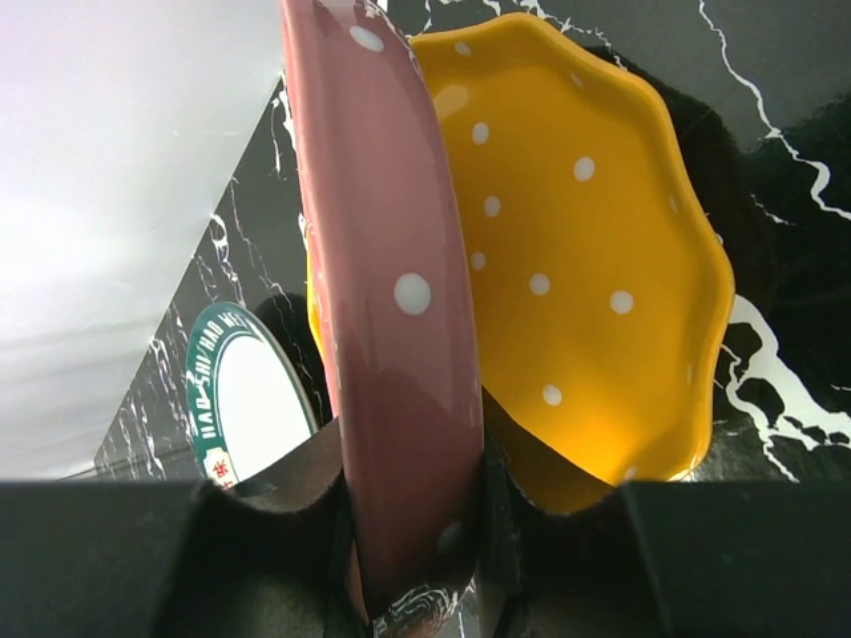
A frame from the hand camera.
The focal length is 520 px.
Which way the maroon plate at x=386, y=239 moves to reach the yellow plate at x=601, y=271, left or right in the image: right.
the yellow plate at x=601, y=271 is the destination; in depth from the camera, the maroon plate at x=386, y=239 goes farther
